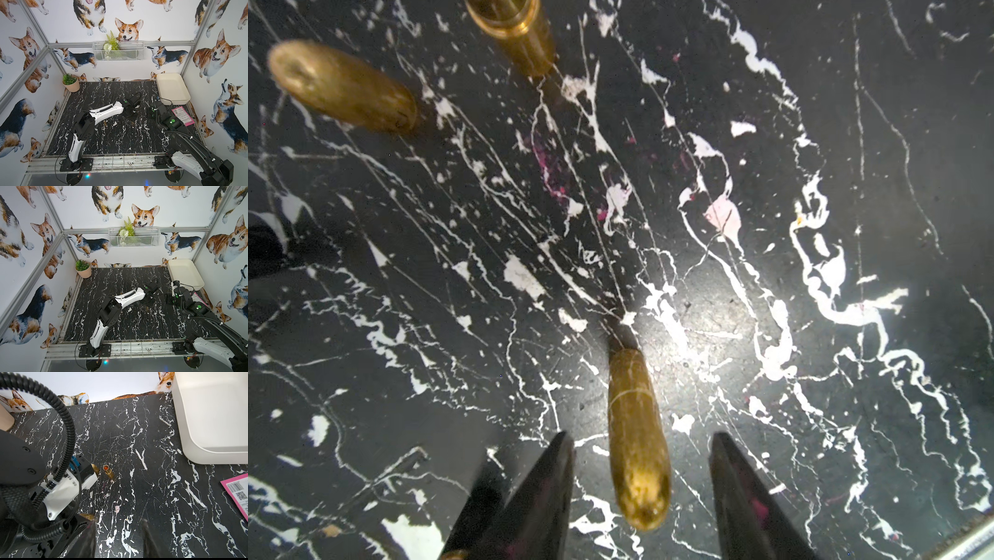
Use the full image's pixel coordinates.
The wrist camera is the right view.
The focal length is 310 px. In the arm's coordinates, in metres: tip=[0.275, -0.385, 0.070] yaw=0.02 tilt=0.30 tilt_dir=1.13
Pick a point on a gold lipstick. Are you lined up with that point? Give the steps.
Gold lipstick: at (631, 387)
Spot straight below the gripper: (647, 450)
Offset right in the image ≈ -0.002 m
Offset up in the image ≈ 0.004 m
Image right, in the arm's axes = (cos(yaw), sin(yaw)) = (cos(0.02), sin(0.02)) = (1.000, 0.020)
Image up, in the arm's axes = (-sin(yaw), cos(yaw)) = (-0.020, 1.000)
Move = offset right * image right + offset up * image up = -0.002 * (1.000, 0.020) + 0.004 * (-0.020, 1.000) = (-0.002, 0.004) m
Goal = tip + move = (0.275, -0.385) + (-0.002, 0.004) = (0.273, -0.381) m
Length of the move = sqrt((-0.002)^2 + 0.004^2) = 0.004 m
Lined up (within 0.02 m)? 0.004 < 0.02, so yes
